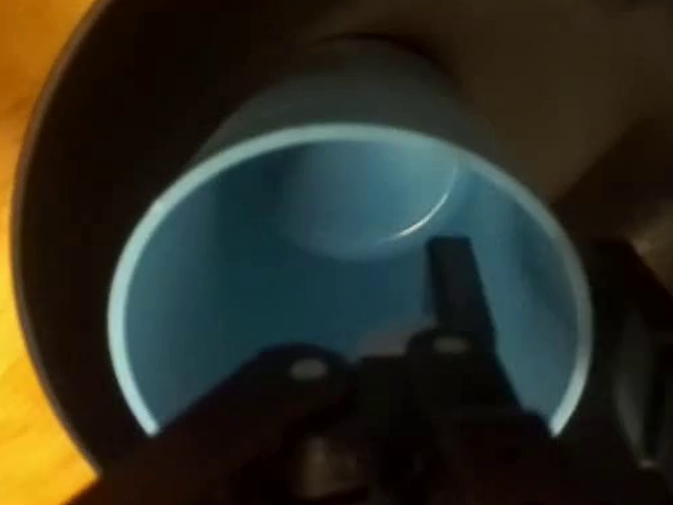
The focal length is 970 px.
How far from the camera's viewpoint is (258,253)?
0.733 feet

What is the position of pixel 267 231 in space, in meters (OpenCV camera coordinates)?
(-0.016, -0.005, 0.230)

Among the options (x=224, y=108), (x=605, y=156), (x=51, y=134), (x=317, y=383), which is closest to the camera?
(x=317, y=383)

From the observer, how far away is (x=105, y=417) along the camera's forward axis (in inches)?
7.69

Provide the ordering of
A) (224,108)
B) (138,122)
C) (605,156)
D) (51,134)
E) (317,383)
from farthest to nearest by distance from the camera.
1. (605,156)
2. (224,108)
3. (138,122)
4. (51,134)
5. (317,383)

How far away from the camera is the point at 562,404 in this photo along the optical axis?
15.5 cm

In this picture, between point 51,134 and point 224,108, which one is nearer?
point 51,134

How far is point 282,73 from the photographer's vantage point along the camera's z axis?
0.202 meters

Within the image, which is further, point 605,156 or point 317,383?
point 605,156

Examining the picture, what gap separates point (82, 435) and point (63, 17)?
0.094 m

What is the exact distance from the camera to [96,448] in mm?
194

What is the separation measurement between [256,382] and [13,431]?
0.604ft

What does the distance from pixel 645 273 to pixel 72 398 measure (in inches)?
4.28

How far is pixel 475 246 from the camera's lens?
21.5 centimetres

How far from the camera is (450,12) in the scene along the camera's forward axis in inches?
8.47

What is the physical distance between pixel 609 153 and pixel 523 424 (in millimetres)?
142

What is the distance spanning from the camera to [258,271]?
8.66 inches

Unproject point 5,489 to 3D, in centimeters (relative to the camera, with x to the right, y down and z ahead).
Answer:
(-9.6, 6.9, 29.0)

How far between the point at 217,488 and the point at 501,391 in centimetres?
3.7

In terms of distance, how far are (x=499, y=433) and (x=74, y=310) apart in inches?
4.31

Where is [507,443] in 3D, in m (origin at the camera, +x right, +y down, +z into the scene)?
(0.017, 0.019, 0.100)

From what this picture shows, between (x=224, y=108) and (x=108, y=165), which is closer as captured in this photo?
(x=108, y=165)

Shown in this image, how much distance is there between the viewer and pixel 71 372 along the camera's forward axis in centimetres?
18.9
